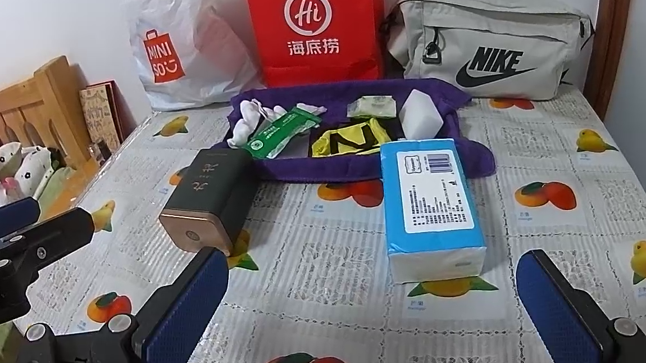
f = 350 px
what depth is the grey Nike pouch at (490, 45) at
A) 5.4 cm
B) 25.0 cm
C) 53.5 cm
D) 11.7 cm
C
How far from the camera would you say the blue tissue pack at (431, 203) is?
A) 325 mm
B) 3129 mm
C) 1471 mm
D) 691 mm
A
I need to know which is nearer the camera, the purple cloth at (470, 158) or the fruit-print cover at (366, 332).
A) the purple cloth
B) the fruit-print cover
B
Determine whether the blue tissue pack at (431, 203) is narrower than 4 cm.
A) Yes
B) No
B
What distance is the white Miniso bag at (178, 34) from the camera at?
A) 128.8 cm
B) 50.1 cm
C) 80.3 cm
B
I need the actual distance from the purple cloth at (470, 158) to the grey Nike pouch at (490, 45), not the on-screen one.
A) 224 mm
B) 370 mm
A
